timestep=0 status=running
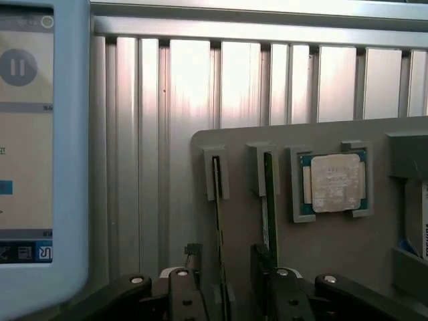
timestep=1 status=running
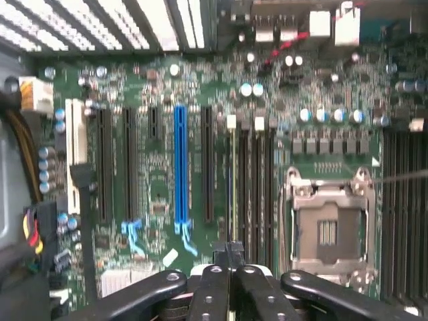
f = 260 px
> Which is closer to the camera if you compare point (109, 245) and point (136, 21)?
point (136, 21)
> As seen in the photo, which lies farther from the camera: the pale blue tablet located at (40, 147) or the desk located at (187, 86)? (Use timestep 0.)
desk
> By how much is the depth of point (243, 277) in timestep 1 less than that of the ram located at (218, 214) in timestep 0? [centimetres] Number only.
8.1
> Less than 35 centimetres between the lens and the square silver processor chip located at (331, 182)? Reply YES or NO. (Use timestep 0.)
YES
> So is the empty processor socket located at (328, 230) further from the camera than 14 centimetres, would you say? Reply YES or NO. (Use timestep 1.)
YES
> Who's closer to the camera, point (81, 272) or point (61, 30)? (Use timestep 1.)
point (61, 30)
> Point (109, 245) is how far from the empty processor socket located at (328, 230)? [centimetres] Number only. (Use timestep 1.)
17.7
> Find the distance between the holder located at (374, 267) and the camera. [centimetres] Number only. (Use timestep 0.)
21.9
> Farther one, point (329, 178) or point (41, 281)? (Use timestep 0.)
point (329, 178)
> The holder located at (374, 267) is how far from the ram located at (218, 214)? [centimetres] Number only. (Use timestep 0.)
14.6
